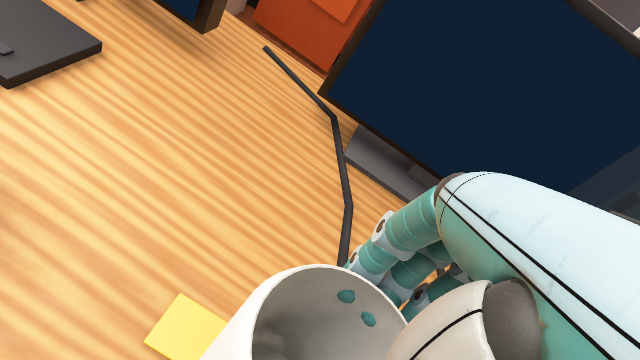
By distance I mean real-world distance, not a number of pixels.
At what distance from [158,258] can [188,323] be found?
0.080 metres

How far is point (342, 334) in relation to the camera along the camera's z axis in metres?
0.232

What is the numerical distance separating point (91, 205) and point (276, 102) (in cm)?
37.6

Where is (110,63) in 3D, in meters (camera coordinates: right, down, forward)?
(-0.307, -0.171, 0.569)

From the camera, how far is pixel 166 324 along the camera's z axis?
380mm

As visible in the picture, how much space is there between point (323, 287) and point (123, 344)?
9.74 inches

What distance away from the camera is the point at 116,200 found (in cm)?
44.0

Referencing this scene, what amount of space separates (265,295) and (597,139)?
0.619 meters

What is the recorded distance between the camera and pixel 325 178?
64.4 centimetres

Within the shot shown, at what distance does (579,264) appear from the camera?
71mm

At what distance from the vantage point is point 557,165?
0.626 meters

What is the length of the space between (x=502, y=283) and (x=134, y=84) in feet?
1.950

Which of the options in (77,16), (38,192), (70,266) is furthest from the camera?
(77,16)

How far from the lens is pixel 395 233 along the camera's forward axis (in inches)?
6.90

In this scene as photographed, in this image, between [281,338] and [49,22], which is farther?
[49,22]

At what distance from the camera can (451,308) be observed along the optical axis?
0.085m

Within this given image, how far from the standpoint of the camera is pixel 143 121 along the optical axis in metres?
0.531

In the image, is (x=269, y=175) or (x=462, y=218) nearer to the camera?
(x=462, y=218)

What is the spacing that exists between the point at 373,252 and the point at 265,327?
0.101 meters

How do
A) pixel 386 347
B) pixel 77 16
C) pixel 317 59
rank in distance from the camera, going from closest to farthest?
1. pixel 386 347
2. pixel 77 16
3. pixel 317 59

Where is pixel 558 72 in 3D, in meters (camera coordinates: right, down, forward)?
(0.339, -0.153, 0.550)

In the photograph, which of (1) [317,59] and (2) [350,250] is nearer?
(2) [350,250]

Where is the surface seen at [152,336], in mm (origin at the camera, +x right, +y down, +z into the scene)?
(-159, 148, 367)
